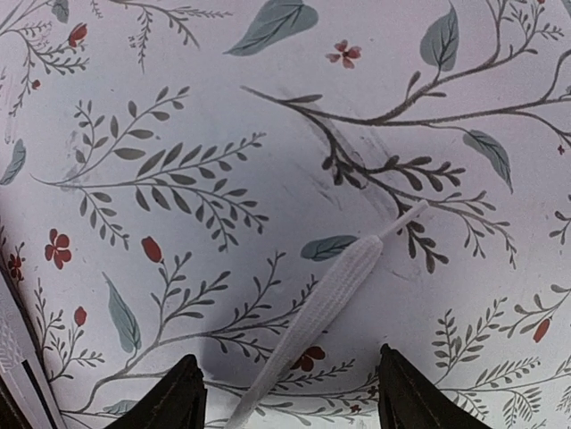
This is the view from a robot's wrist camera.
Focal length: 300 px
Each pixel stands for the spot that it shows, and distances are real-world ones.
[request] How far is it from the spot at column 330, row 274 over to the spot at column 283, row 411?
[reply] 57mm
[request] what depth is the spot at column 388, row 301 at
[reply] 93mm
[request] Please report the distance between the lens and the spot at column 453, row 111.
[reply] 90mm
